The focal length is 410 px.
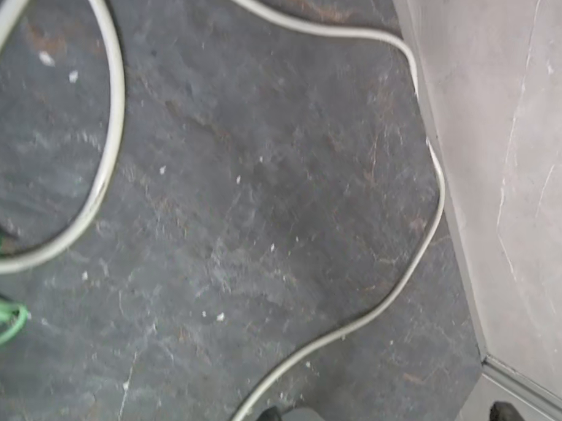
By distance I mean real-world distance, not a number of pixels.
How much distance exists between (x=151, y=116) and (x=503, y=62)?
32.0cm

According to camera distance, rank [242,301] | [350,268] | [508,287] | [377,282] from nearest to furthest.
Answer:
[242,301], [350,268], [377,282], [508,287]

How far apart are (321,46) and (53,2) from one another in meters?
0.18

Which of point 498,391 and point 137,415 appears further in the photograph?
point 498,391

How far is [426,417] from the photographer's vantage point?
68.9 cm

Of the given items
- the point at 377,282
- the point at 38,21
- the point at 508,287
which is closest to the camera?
the point at 38,21

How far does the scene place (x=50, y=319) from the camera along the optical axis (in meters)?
0.31

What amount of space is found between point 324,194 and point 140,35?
0.20 metres

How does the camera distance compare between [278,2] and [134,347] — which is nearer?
[278,2]

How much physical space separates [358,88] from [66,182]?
0.24 meters

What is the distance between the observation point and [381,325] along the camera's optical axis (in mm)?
527

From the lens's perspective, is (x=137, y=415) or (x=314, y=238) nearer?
(x=137, y=415)

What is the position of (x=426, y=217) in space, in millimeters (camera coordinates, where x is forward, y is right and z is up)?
(518, 193, -9)

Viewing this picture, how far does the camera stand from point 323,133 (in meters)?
0.38

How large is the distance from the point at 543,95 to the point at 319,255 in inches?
10.70

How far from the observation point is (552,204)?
1.402ft

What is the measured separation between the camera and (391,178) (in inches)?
18.01

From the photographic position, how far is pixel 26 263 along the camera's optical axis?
292 mm

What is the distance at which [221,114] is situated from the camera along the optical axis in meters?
0.33

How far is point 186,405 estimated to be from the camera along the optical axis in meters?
0.39

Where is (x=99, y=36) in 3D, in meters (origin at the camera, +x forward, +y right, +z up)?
(0.275, -0.101, 0.096)

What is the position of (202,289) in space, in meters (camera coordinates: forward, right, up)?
(0.363, -0.058, -0.060)

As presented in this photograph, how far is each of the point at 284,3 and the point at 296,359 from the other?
319 millimetres
